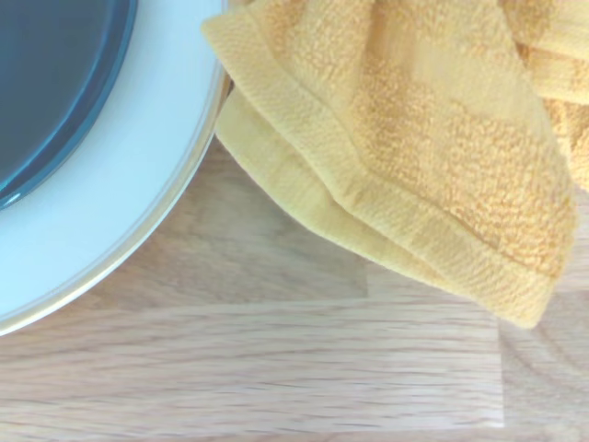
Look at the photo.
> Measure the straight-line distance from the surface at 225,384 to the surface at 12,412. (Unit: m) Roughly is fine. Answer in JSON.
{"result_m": 0.08}
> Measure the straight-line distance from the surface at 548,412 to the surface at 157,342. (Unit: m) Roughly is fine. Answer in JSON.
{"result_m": 0.15}
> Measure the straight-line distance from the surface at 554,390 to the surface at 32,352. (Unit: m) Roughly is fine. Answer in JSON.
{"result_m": 0.20}
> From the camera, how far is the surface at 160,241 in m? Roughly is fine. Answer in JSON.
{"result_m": 0.21}
